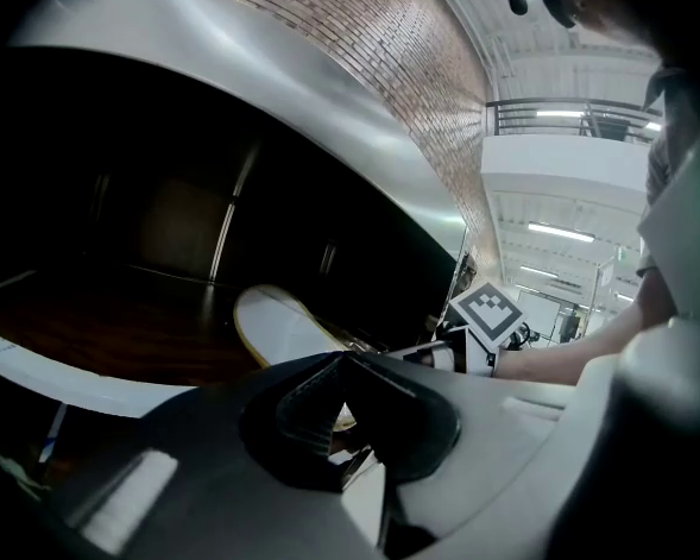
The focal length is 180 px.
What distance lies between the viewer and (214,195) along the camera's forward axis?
1.157 feet

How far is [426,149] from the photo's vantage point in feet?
3.173

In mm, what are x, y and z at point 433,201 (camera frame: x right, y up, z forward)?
(106, 98, 205)

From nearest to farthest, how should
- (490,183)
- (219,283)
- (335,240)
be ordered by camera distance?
(219,283), (335,240), (490,183)

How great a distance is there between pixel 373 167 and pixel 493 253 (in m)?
4.324

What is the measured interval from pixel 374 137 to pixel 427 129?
4.265 feet

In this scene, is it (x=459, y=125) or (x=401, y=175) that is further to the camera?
(x=459, y=125)

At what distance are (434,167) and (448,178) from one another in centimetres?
28.1

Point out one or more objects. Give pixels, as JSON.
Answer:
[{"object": "flat white slipper", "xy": [279, 322]}, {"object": "dark brown shelf", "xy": [102, 322]}]

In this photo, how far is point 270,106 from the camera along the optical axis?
7.2cm

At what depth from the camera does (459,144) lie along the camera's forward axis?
1269mm

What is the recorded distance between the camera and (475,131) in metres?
1.522

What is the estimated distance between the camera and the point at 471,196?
1.705 meters

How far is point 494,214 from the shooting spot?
2582 millimetres

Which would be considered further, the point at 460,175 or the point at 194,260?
the point at 460,175

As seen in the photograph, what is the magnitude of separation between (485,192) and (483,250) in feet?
3.129

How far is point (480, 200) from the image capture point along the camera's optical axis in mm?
1979

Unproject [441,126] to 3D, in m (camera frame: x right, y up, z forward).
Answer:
(0.721, 1.156, 1.022)
